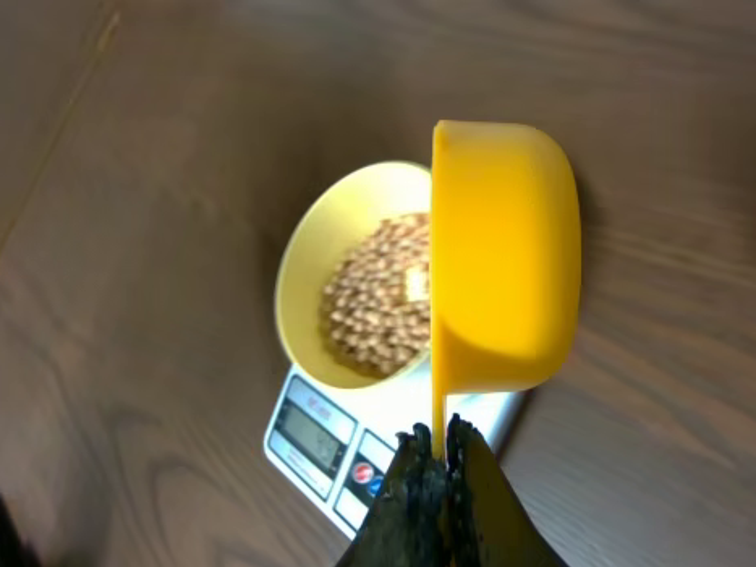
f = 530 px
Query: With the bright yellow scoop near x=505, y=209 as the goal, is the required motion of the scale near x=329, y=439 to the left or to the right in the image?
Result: Right.
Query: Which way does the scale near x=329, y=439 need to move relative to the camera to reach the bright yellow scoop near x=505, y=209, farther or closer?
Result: Closer.
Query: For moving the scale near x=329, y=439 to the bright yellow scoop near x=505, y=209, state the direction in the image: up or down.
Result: Up.
